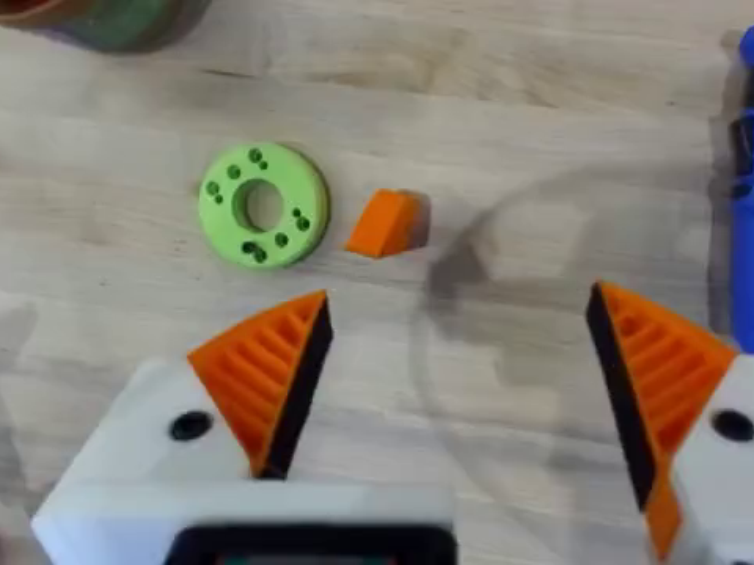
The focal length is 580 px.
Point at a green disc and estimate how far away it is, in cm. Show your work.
Location: (255, 248)
Endpoints: (198, 206), (329, 206)
Apparent size = 329 − 198 = 131 px
Physical size ≈ 9.3 cm
Distance from the camera = focal length × physical size ÷ apparent size = 580 × 9.3 ÷ 131 = 41.2 cm
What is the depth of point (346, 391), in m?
0.422
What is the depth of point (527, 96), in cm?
39.4
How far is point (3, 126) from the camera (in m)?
0.439
